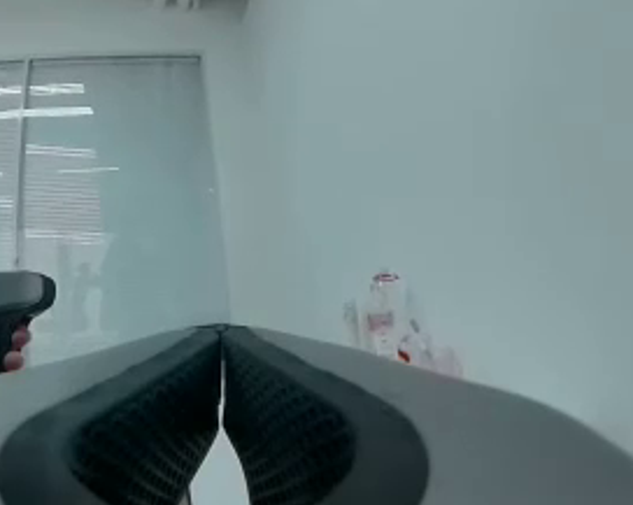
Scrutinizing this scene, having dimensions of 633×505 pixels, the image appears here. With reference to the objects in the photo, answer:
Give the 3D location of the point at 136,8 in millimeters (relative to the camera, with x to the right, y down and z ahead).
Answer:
(-1104, -1537, 1672)

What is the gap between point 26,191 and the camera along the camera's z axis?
146.8 cm

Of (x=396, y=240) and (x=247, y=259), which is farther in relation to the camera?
(x=247, y=259)

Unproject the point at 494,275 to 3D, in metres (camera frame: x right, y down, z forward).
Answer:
(0.349, 0.055, 0.708)

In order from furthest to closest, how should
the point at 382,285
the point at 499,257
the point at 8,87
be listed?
the point at 8,87
the point at 382,285
the point at 499,257

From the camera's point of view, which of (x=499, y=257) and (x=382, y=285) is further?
(x=382, y=285)

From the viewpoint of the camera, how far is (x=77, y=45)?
5.043 feet

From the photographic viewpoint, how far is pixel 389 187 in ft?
3.159

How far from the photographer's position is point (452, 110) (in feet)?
2.333

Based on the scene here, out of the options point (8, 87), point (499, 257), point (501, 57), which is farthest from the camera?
point (8, 87)

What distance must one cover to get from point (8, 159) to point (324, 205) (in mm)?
1724

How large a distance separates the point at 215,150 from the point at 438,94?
1.434m

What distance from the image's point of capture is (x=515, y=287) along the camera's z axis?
66.9 cm

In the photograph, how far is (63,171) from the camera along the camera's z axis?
5.095 ft

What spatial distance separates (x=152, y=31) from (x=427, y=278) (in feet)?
6.785

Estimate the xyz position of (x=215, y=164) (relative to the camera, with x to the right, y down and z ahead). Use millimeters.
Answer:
(-559, -486, 1871)

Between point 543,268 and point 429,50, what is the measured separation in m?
0.506

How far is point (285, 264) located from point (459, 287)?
110.0 cm

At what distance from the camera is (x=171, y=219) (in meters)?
1.794

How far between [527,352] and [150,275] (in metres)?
1.665

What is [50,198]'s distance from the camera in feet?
5.003

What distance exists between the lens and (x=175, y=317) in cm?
180.4

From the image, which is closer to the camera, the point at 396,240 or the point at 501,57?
the point at 501,57
